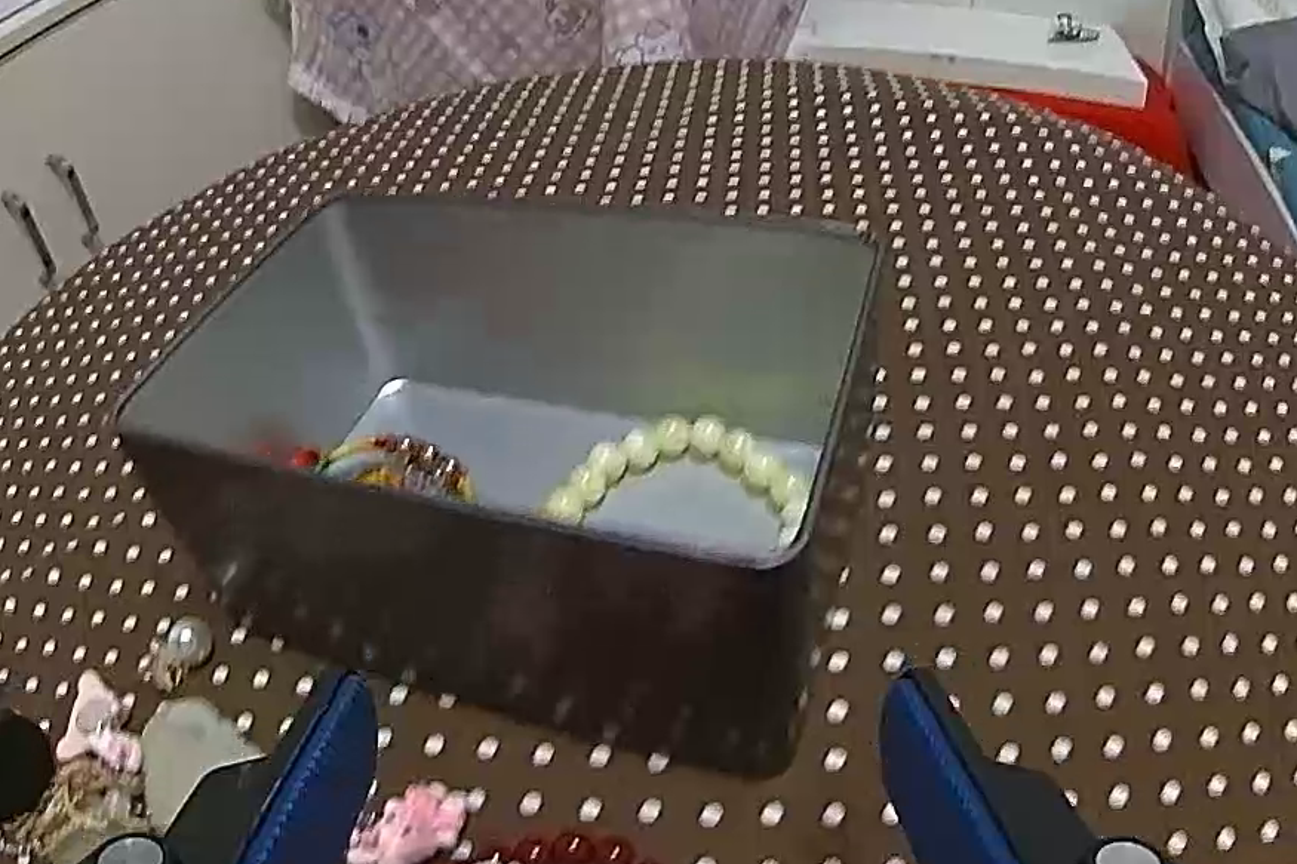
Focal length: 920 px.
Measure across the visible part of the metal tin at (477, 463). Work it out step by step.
Real size ≈ 11.4 cm
Opposite edges: (438, 694), (522, 201)
Apparent size = √((522 − 438)² + (694 − 201)²) = 500 px
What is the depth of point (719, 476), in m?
0.229
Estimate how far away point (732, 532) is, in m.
0.215
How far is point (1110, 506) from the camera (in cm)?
20.7
